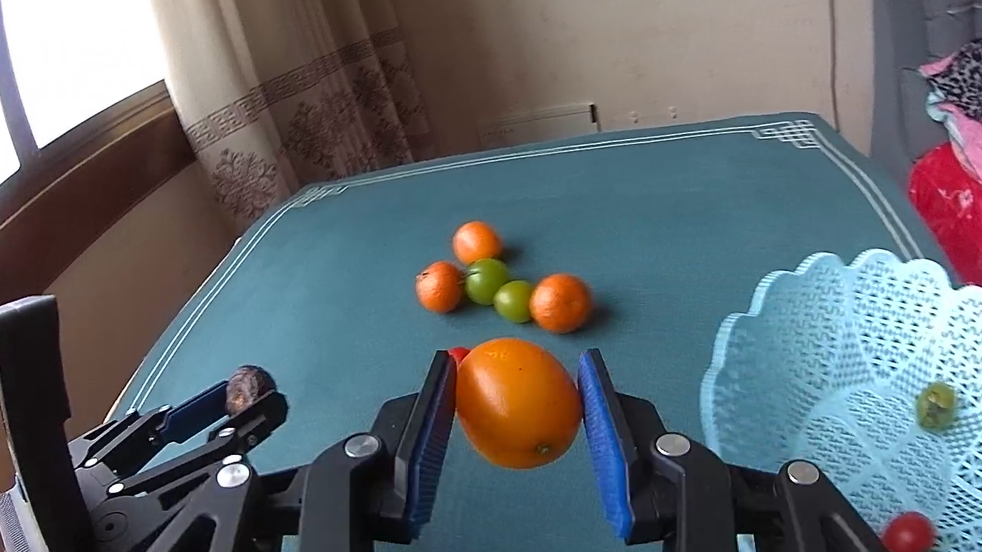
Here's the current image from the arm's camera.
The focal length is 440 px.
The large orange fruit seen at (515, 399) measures 1.3 inches across.
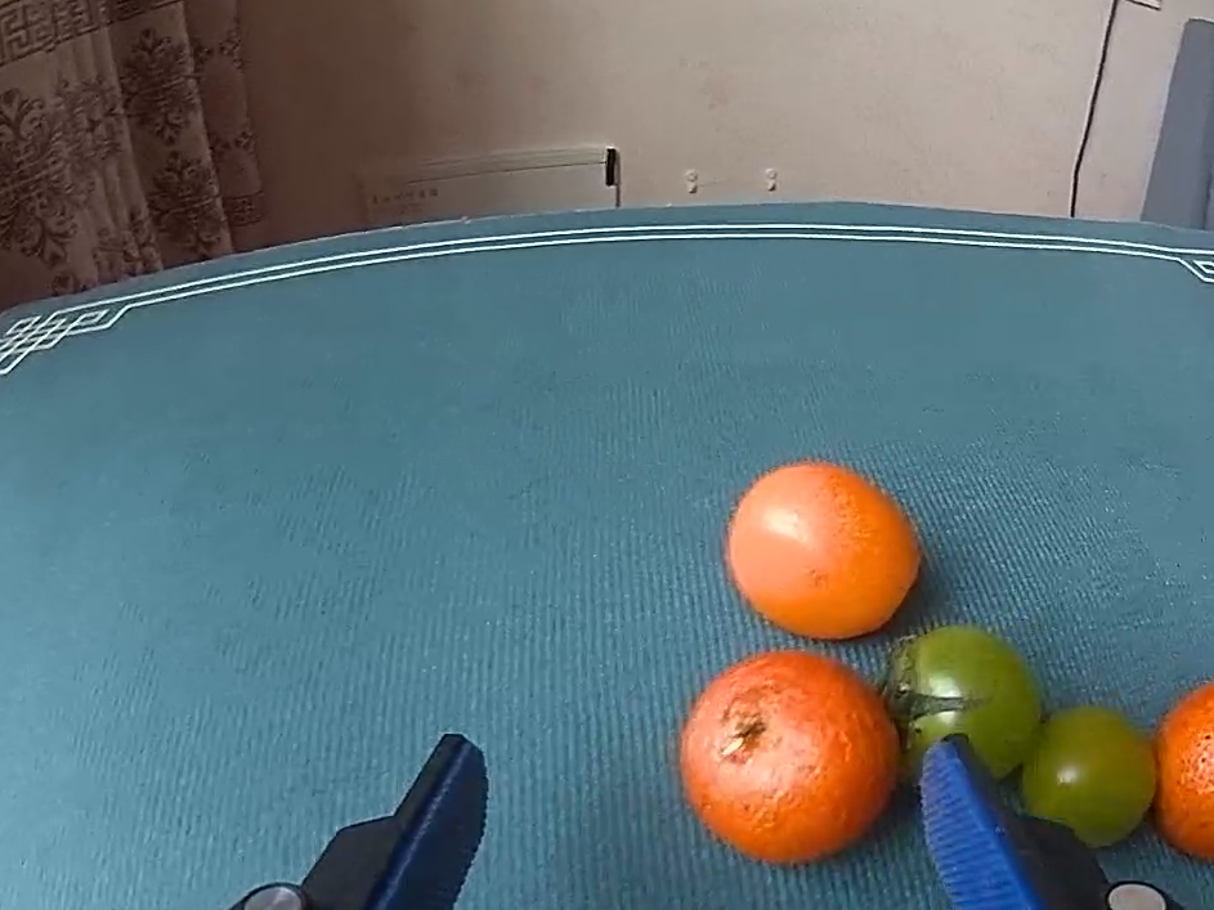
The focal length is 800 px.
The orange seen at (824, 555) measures 1.6 inches across.
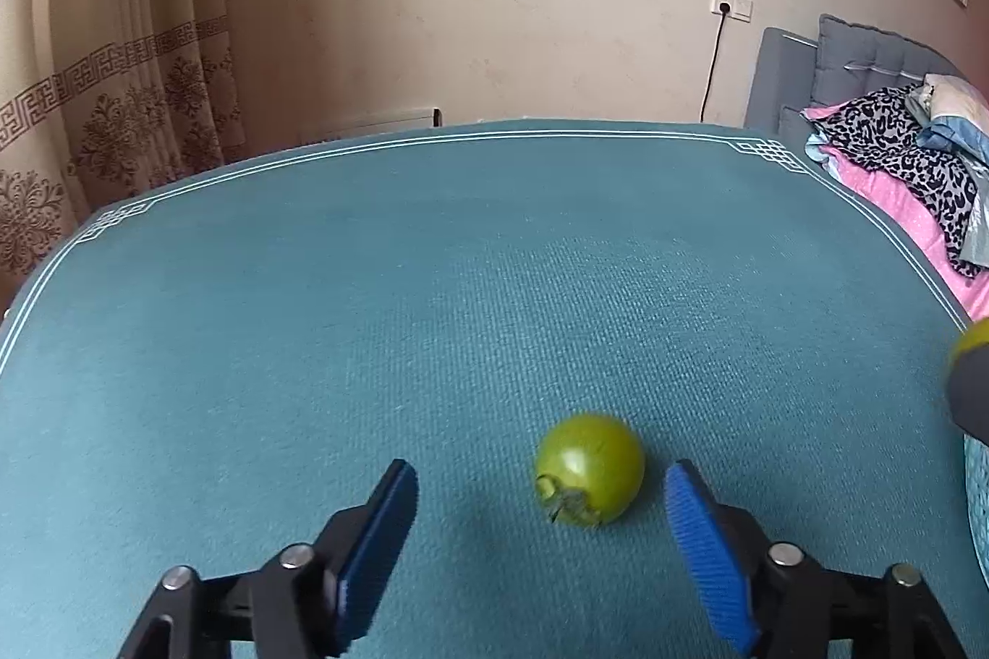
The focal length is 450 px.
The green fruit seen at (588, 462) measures 1.3 inches across.
